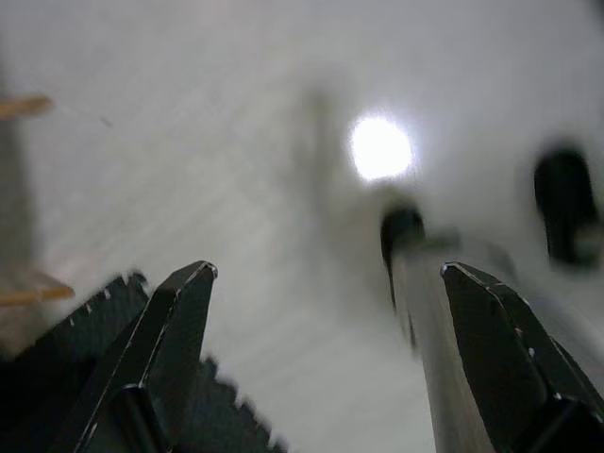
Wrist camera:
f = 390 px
Find the distance between the floor at 236,190 and the camera. Report lengths in inches. Answer: 25.4
What's the camera's distance to point 219,393? Report lengths in inches. Answer: 30.0
How far from the floor at 236,190 is point 181,310? Report lengths in inches. Answer: 22.6
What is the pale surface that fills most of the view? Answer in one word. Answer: Floor
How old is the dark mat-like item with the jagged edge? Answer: The photo doesn't show how old it is, so I can't tell.
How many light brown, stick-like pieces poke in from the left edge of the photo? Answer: Two
Report the depth value at point 423,213. Report lengths in inches. Answer: 23.8
